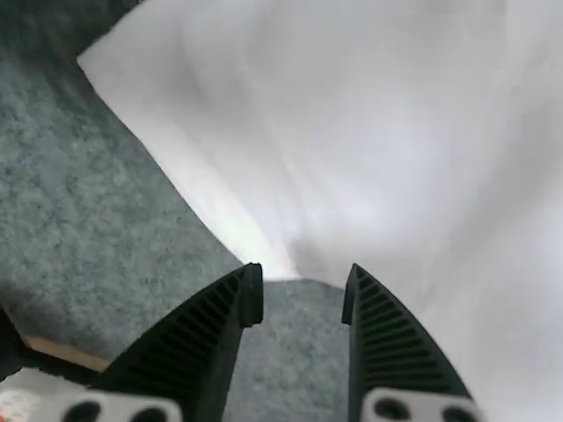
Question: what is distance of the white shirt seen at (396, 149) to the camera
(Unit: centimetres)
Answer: 14.7 centimetres

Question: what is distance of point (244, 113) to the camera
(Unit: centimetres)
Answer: 14.4 centimetres

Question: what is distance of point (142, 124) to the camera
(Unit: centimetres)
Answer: 14.8 centimetres

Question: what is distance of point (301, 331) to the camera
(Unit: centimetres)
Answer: 19.5 centimetres

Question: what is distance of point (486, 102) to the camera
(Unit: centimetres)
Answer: 13.7 centimetres

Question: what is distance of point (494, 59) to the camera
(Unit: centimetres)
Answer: 13.1 centimetres

